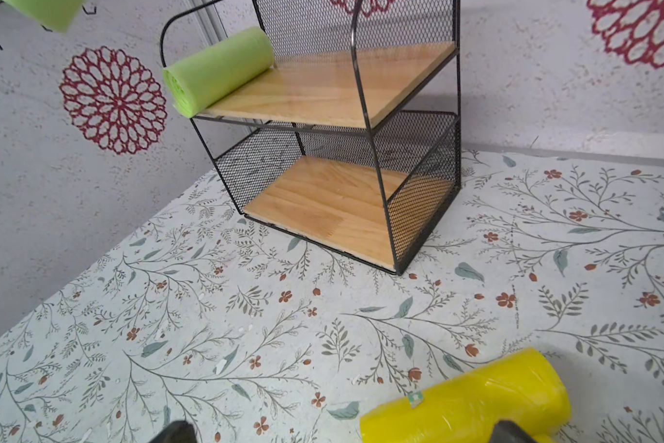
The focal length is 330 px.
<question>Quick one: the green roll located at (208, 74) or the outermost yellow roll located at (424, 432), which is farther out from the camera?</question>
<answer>The green roll</answer>
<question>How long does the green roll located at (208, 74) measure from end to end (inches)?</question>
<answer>5.4 inches</answer>
